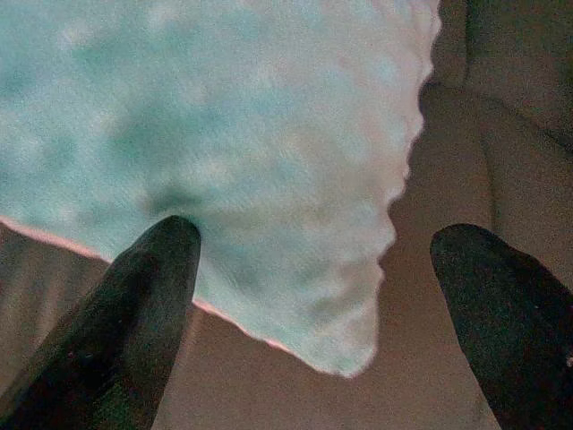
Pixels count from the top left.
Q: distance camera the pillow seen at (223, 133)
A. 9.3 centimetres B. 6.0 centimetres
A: A.
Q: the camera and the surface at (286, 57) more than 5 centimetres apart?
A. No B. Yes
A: B.
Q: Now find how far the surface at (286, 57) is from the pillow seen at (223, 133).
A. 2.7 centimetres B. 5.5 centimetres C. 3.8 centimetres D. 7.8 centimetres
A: A.
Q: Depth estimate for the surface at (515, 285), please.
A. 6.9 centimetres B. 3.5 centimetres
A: A.
